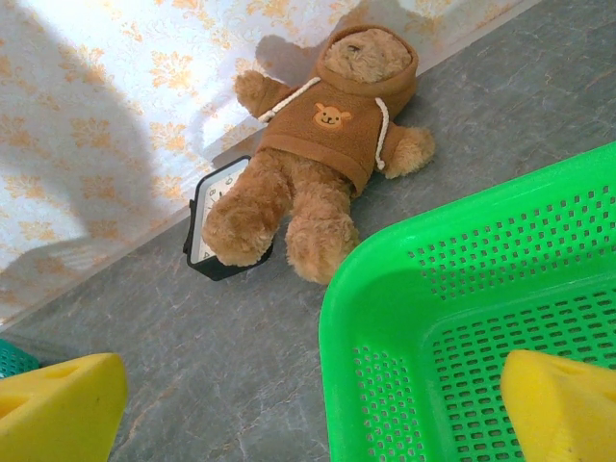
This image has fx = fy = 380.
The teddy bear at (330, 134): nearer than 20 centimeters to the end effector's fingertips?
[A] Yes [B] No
[B] No

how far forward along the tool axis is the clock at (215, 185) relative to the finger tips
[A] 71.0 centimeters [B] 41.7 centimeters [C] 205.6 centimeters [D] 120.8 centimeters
[B] 41.7 centimeters

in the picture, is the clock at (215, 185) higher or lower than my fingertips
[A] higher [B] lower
[A] higher

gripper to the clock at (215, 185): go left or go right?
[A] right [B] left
[B] left

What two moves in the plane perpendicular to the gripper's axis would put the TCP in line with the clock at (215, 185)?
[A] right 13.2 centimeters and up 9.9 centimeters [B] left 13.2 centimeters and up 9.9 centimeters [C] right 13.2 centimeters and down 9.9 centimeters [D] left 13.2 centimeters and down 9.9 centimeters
[D] left 13.2 centimeters and down 9.9 centimeters

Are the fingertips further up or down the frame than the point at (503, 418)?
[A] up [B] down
[A] up

